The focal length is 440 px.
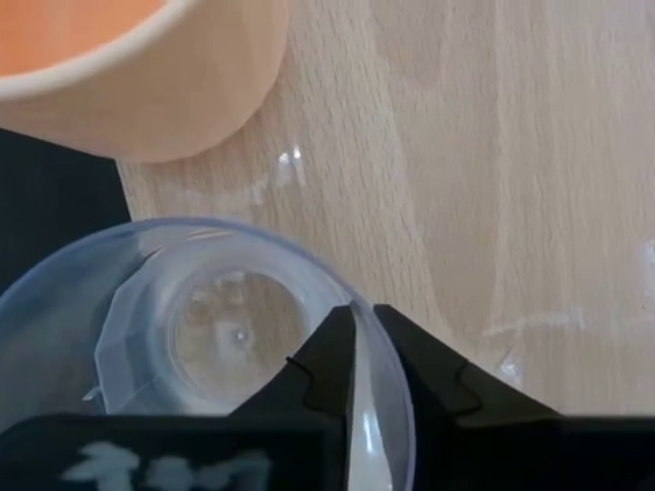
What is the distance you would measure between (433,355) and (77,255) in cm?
11.2

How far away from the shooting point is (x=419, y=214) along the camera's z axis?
0.478 ft

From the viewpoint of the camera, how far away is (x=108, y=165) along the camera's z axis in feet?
0.441

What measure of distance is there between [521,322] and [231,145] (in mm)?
111

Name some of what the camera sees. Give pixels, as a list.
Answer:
- clear glass cup (209, 343)

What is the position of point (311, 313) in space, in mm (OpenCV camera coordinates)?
(-5, 23, 151)

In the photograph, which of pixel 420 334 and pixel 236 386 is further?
pixel 236 386

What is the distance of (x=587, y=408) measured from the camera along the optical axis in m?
0.154

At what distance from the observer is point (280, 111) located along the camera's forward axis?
0.140 m

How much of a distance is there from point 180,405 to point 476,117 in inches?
5.33

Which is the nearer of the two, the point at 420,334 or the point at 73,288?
the point at 420,334

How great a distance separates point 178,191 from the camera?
13.9 centimetres

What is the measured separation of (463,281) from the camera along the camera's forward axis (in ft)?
0.486

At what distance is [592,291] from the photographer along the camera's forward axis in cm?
15.1

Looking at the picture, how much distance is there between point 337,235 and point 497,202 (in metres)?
0.053

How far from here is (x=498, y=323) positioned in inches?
5.90

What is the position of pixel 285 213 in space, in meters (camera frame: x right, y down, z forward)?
(-0.013, -0.010, 0.143)
